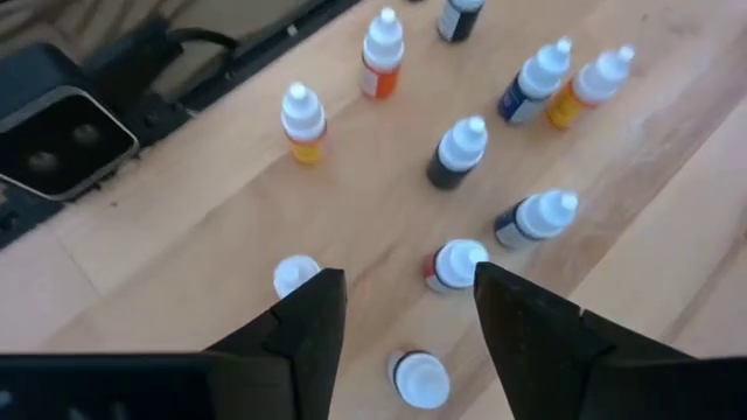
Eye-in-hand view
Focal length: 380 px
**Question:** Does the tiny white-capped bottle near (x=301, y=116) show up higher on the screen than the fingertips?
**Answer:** yes

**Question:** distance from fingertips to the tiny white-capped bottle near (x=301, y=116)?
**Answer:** 77 millimeters

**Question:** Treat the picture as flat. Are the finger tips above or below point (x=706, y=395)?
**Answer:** above

